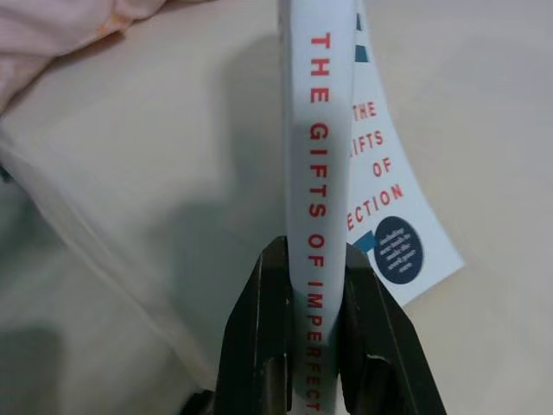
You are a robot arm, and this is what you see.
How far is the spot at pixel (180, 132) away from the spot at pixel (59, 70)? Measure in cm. 12.3
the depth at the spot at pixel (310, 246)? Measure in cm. 6.9
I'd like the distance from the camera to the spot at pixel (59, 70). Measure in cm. 27.3
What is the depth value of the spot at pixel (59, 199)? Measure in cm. 22.9
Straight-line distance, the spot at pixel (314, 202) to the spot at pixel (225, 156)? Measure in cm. 16.8
